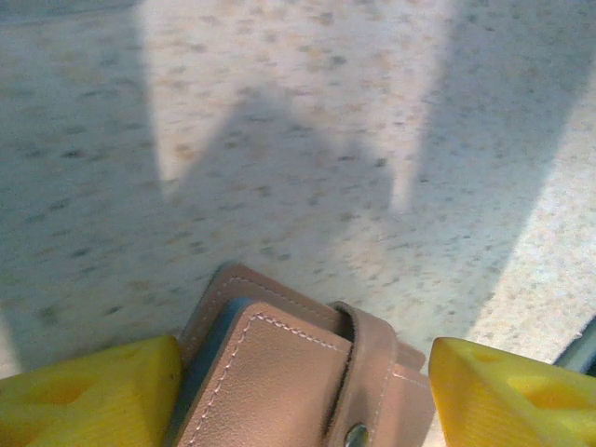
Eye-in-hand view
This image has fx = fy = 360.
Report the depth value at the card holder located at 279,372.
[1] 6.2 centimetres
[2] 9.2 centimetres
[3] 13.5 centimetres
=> [2] 9.2 centimetres
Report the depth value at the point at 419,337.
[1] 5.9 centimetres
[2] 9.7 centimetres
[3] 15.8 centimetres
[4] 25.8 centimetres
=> [3] 15.8 centimetres
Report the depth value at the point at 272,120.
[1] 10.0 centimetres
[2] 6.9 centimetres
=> [1] 10.0 centimetres
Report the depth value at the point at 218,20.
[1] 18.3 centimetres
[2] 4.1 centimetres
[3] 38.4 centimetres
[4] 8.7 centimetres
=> [4] 8.7 centimetres
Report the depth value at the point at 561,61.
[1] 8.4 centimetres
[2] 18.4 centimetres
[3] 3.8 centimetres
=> [2] 18.4 centimetres
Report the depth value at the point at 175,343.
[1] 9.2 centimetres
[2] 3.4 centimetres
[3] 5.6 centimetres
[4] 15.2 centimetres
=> [1] 9.2 centimetres
